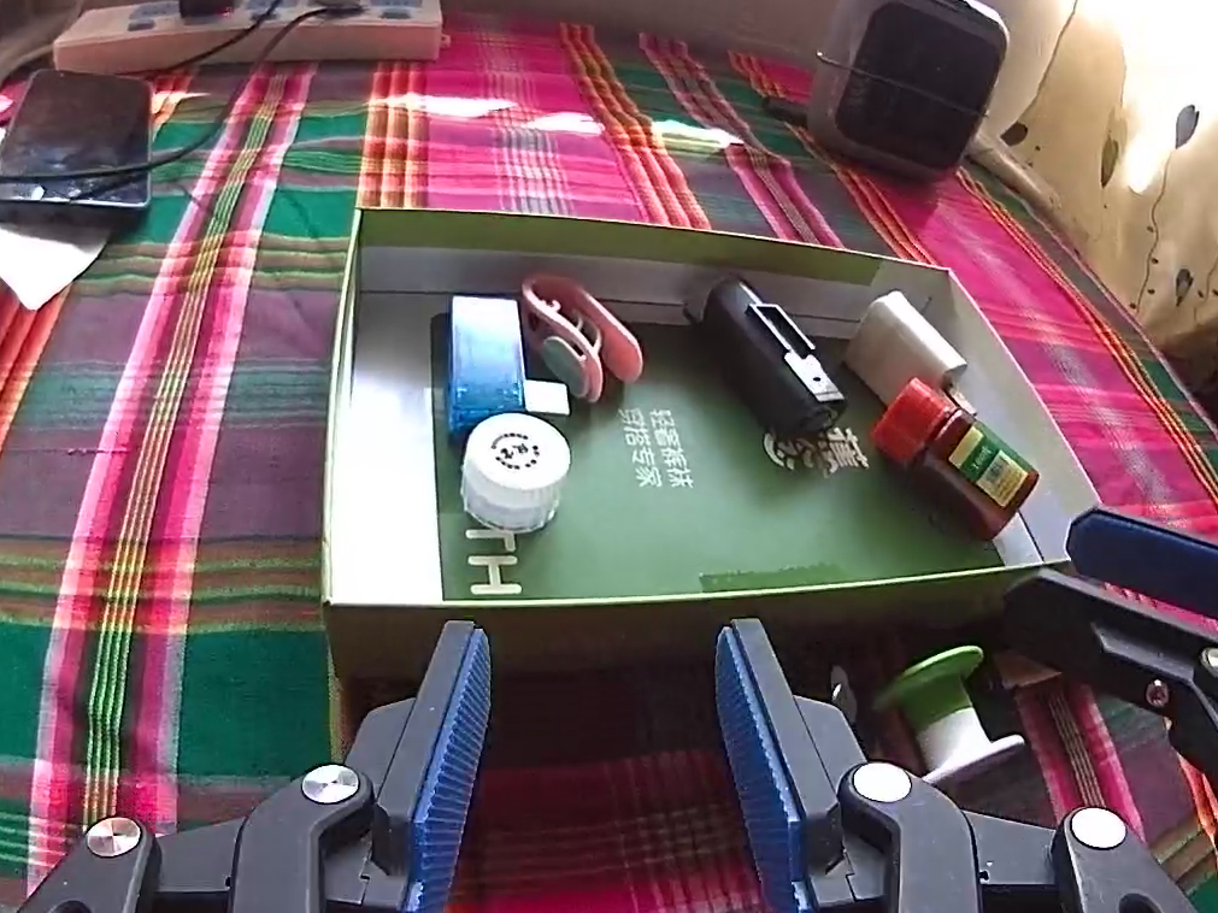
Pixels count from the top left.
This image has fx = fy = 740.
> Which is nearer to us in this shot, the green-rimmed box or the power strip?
Closer: the green-rimmed box
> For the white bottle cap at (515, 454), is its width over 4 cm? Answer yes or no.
no
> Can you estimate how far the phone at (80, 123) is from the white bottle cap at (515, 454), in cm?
Straight line: 28.2 cm.
